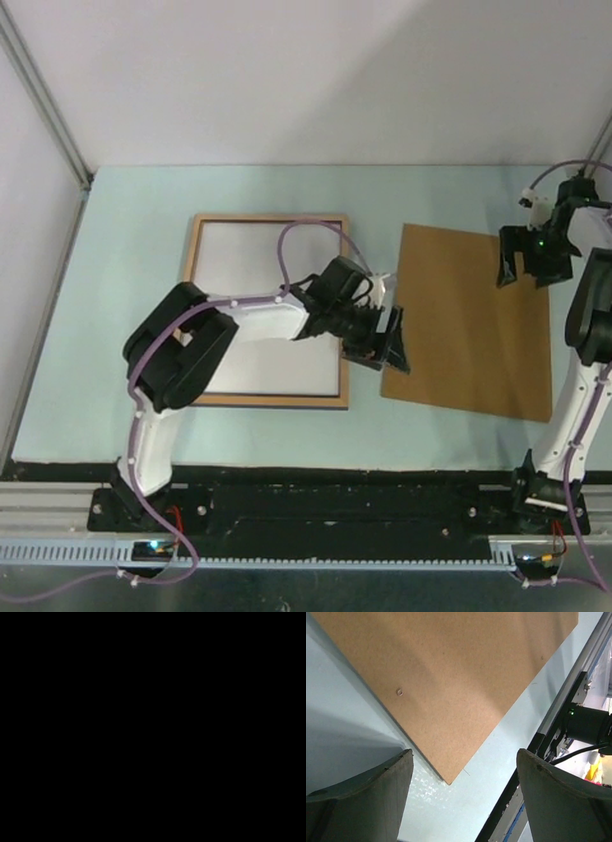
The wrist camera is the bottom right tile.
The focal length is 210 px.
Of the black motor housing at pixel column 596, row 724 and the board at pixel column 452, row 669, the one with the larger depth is the black motor housing.
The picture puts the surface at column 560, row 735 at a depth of 37 cm.
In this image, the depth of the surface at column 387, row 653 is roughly 12 cm.
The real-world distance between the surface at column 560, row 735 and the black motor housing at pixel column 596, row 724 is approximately 6 cm.
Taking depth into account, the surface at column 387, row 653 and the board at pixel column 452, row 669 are 5 cm apart.
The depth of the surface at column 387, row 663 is 12 cm.
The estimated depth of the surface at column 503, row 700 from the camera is 22 cm.
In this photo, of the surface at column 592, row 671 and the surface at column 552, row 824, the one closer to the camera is the surface at column 552, row 824.
